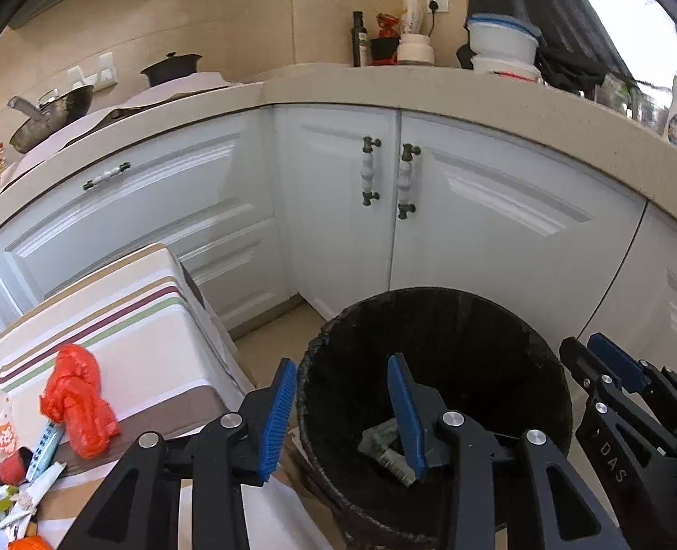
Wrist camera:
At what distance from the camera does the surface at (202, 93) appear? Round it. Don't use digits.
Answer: Fifty-one centimetres
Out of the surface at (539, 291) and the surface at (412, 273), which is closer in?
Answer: The surface at (539, 291)
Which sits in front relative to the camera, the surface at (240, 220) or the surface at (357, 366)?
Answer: The surface at (357, 366)
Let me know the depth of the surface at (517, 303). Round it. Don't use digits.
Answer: Thirty-four centimetres
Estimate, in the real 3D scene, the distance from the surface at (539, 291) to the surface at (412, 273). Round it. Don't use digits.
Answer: Twenty-three centimetres
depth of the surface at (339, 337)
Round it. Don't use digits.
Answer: Twenty-nine centimetres
